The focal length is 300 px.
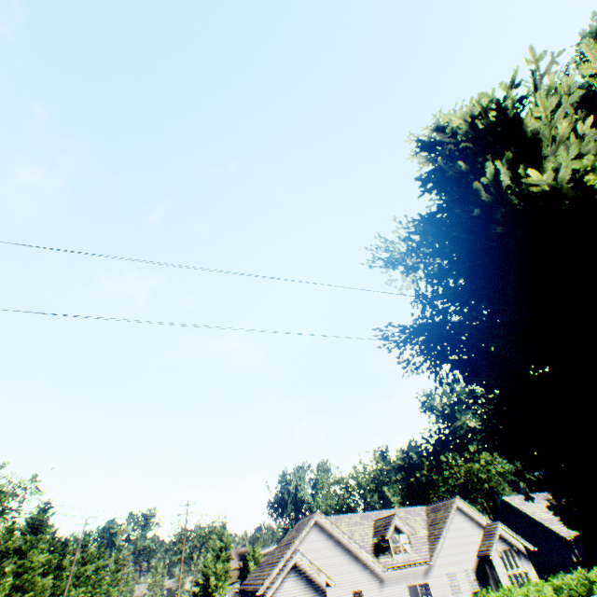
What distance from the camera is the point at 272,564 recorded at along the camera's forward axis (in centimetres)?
2400

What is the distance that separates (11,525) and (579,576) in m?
43.9

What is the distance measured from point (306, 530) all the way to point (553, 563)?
94.6 feet

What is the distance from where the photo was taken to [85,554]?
44.9m

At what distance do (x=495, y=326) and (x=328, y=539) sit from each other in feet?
95.1

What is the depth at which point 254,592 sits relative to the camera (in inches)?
864

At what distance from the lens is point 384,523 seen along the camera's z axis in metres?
28.0

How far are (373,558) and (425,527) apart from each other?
8.78 meters

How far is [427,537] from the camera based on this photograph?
2875 centimetres

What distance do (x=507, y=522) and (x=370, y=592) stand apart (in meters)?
24.4

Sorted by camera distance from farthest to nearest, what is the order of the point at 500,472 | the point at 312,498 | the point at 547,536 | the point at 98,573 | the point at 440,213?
1. the point at 312,498
2. the point at 500,472
3. the point at 98,573
4. the point at 547,536
5. the point at 440,213

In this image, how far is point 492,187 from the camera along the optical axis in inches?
130

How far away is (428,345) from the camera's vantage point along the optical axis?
892 cm

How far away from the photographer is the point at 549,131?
3.70 meters

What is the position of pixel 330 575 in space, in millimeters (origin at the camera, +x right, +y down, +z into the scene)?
(2547, 21890, 23625)

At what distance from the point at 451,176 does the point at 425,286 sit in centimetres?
510

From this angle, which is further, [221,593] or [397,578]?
[221,593]

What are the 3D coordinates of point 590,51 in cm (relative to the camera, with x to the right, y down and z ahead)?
(316, -267, 323)

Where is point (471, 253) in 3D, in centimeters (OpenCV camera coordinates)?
(220, -57, 379)

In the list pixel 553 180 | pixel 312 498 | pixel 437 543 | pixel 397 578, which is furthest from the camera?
pixel 312 498

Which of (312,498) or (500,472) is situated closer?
(500,472)

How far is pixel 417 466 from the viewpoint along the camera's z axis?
79500mm

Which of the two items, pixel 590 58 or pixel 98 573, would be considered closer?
pixel 590 58
